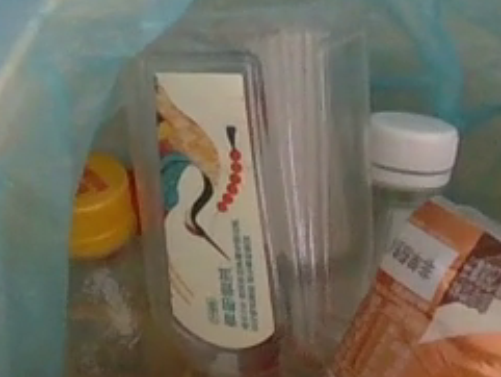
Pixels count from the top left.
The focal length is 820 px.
(1) If the white cap at (x=410, y=148) is the target, which direction of camera turn would worsen the aim, right or left?
Solution: Left.
(2) If every pixel's x is replaced by image width minus x, does the yellow cap at (x=107, y=211) then sit to the right or left of the white cap at (x=410, y=148)?
Solution: Right.
(3) To slide the yellow cap at (x=107, y=211) to the nearest side edge of the photo, which way should it move, left or right?
Solution: Left.
